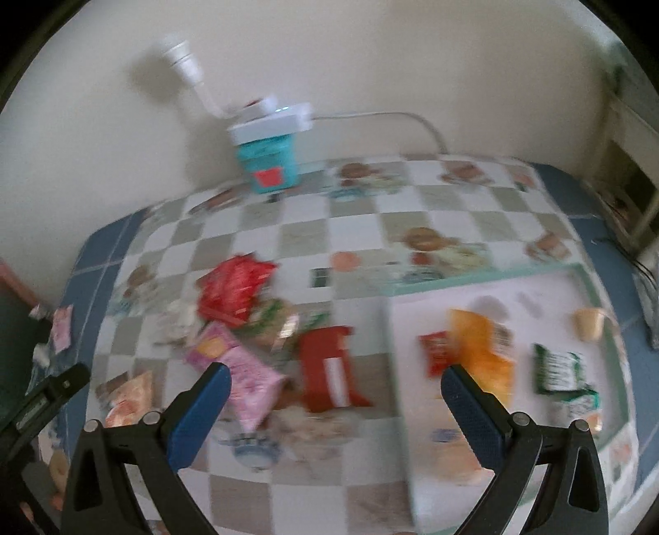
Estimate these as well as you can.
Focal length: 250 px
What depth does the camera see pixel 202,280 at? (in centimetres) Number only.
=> 29.5
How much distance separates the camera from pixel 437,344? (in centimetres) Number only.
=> 20.8
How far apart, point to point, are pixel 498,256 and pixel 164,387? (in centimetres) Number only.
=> 42.7
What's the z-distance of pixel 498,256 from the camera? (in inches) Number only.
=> 10.4
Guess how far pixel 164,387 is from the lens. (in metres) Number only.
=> 0.225
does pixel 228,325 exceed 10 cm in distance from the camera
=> yes
